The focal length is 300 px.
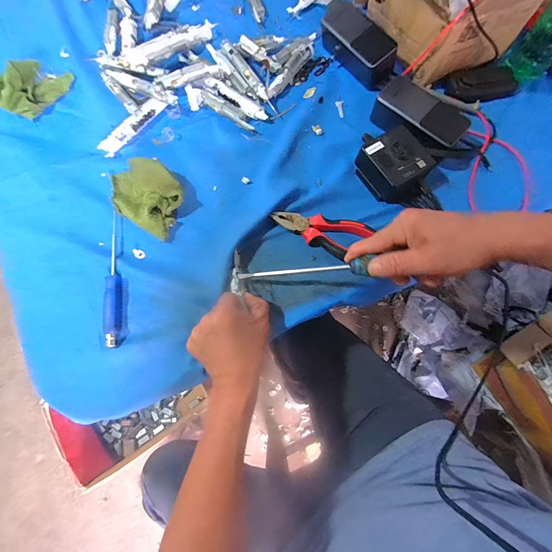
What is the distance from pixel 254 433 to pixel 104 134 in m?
0.862

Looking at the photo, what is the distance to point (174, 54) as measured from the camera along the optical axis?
49.0 centimetres

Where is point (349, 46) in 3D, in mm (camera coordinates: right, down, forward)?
(114, -354, 457)

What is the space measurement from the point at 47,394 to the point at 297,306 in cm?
32.7

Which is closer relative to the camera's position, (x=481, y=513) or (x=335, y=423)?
(x=481, y=513)

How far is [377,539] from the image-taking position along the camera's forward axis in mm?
320

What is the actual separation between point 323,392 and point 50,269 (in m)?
0.454

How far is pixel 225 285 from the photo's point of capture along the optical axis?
0.379 meters

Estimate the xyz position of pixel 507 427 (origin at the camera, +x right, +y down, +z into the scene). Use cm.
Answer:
(69.1, 45.2, 88.1)

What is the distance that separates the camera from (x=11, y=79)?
44.9 cm

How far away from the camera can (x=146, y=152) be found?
1.499 ft

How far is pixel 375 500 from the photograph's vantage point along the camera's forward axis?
36.1cm

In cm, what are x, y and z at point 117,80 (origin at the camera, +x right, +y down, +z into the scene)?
(-25.0, -30.9, 46.6)

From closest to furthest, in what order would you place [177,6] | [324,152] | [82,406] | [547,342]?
[82,406]
[324,152]
[177,6]
[547,342]

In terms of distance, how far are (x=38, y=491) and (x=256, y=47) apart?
1317mm

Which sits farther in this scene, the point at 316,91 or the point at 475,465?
the point at 316,91

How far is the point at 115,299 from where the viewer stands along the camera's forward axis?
15.21 inches

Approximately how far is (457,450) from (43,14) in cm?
100.1

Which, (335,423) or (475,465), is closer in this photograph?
(475,465)

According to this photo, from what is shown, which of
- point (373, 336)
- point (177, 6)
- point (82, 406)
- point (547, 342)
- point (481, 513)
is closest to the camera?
point (481, 513)

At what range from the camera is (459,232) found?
0.257m

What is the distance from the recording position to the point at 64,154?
458 millimetres

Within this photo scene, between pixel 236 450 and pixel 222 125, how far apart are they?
44.5 cm
